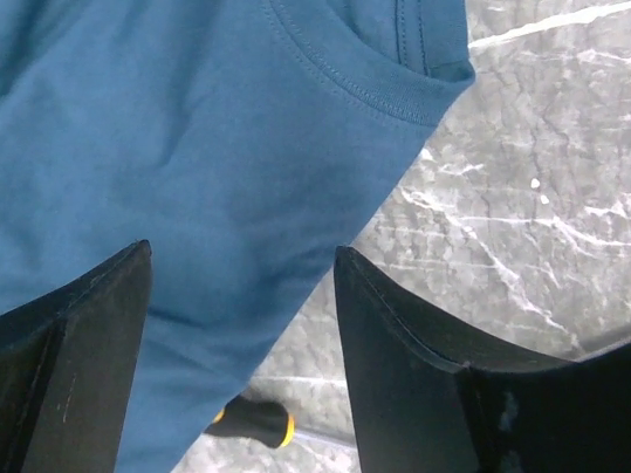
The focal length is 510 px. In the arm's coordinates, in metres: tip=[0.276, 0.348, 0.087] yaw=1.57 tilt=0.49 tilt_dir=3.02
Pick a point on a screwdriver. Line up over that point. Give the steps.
Screwdriver: at (259, 420)
Going straight down, the gripper lands at: (236, 177)
Error right in the picture ~ 0.009 m
Error up in the picture ~ -0.138 m
Picture right, in the arm's axes = (cos(yaw), sin(yaw)) = (cos(1.57), sin(1.57)) = (0.001, 1.000)
Picture up, in the arm's axes = (-sin(yaw), cos(yaw)) = (-1.000, 0.001)
Move = error right * picture right + error up * picture up = 0.009 * (0.001, 1.000) + (-0.138) * (-1.000, 0.001) = (0.138, 0.009) m
Goal = tip + move = (0.276, 0.348) + (0.138, 0.009) = (0.414, 0.357) m
Distance to move = sqrt(0.138**2 + 0.009**2) = 0.138 m
Lined up before the move (within 0.02 m)? 0.138 >= 0.02, so no
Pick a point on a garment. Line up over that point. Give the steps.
Garment: at (62, 83)
Going straight down, the gripper lands at: (236, 177)
Error right in the picture ~ -0.063 m
Error up in the picture ~ 0.040 m
Picture right, in the arm's axes = (cos(yaw), sin(yaw)) = (cos(1.57), sin(1.57)) = (0.001, 1.000)
Picture up, in the arm's axes = (-sin(yaw), cos(yaw)) = (-1.000, 0.001)
Move = error right * picture right + error up * picture up = -0.063 * (0.001, 1.000) + 0.040 * (-1.000, 0.001) = (-0.040, -0.063) m
Goal = tip + move = (0.276, 0.348) + (-0.040, -0.063) = (0.236, 0.285) m
Distance to move = sqrt((-0.040)**2 + (-0.063)**2) = 0.075 m
Lined up before the move (within 0.02 m)? 0.075 >= 0.02, so no
